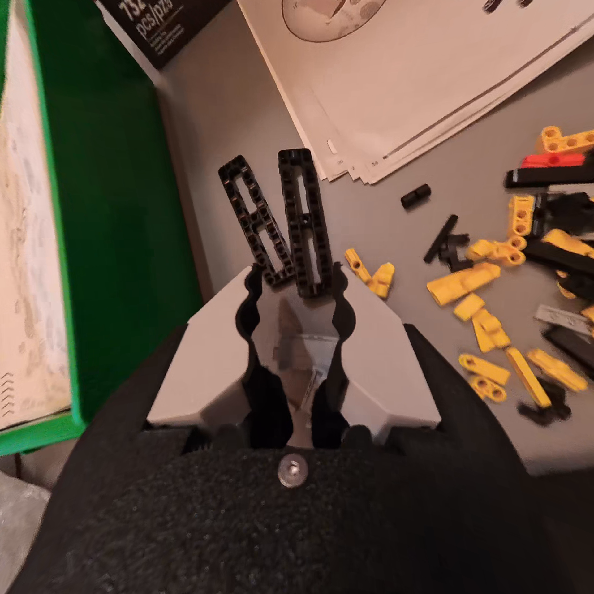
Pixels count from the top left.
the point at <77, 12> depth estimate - 15 centimetres
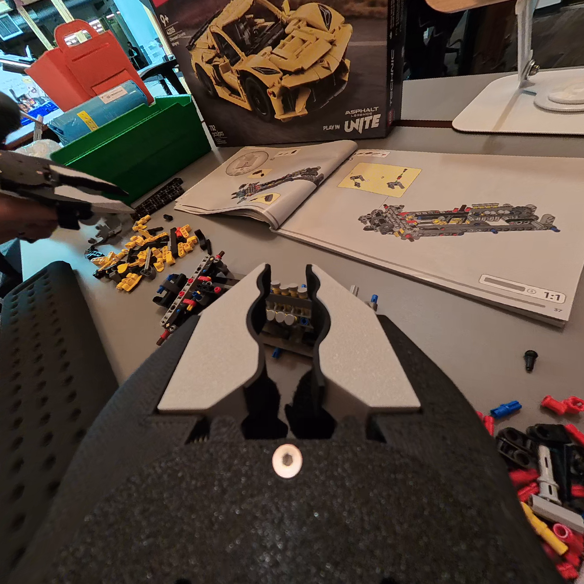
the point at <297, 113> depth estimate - 41 centimetres
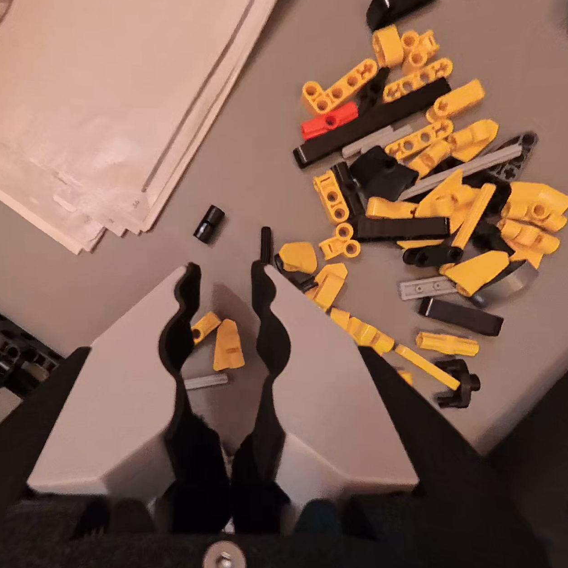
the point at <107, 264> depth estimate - 16 centimetres
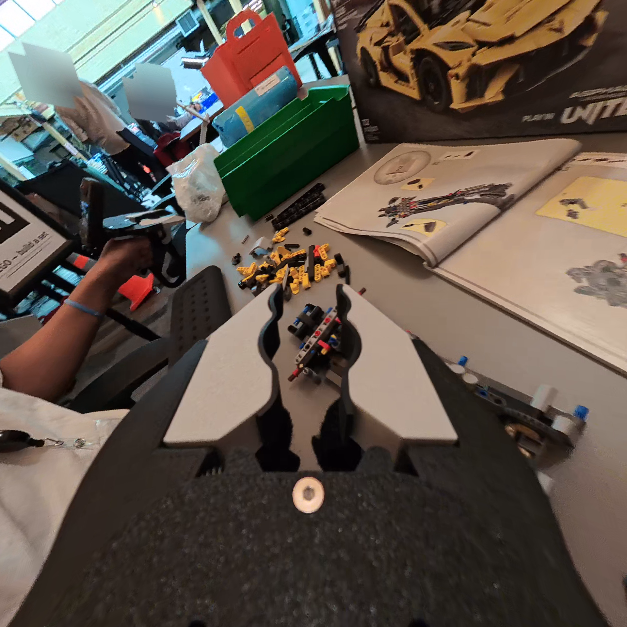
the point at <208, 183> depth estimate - 64 centimetres
